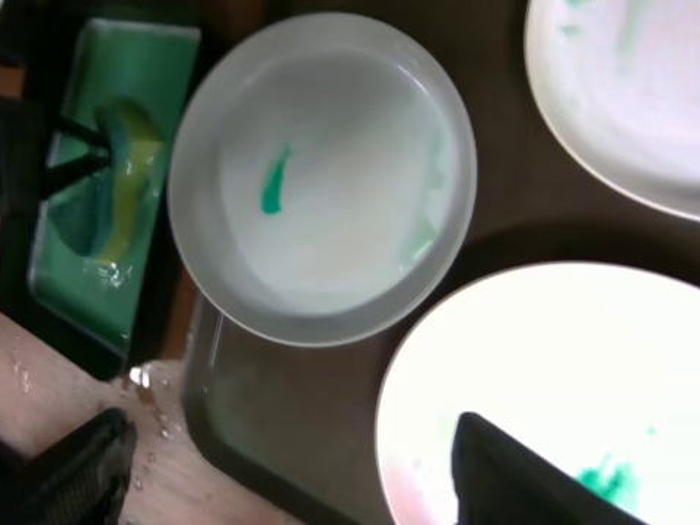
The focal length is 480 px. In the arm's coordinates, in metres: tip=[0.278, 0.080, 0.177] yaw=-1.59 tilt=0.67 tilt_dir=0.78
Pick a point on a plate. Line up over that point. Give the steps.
Plate: pixel (595, 355)
Spot straight below the gripper: (455, 333)
Offset right in the image ≈ 0.063 m
Offset up in the image ≈ -0.007 m
Image right, in the arm's axes = (cos(yaw), sin(yaw)) = (cos(-1.59), sin(-1.59)) = (-0.019, -1.000)
Image up, in the arm's axes = (-sin(yaw), cos(yaw)) = (1.000, -0.019)
Move = offset right × image right + offset up × image up = 0.063 × (-0.019, -1.000) + (-0.007) × (1.000, -0.019) = (-0.008, -0.063) m
Goal = tip + move = (0.278, 0.080) + (-0.008, -0.063) = (0.270, 0.017) m
Length of the move = √((-0.008)² + (-0.063)²) = 0.064 m
Lined up already (within 0.02 m)? 0.064 ≥ 0.02, so no
